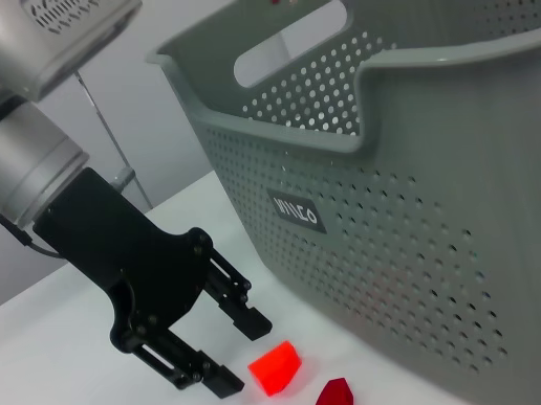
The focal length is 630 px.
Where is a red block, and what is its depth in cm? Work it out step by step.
Position in the image: (274, 370)
Edge pixels: (268, 353), (288, 383)
Apparent size = √((288 − 268)² + (383 − 353)²) = 36 px
Actual size ≈ 2.3 cm
Depth = focal length × actual size ÷ apparent size = 630 × 2.3 ÷ 36 = 40.2 cm
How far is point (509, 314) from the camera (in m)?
0.255
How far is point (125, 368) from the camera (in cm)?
50.4
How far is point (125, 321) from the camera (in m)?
0.356
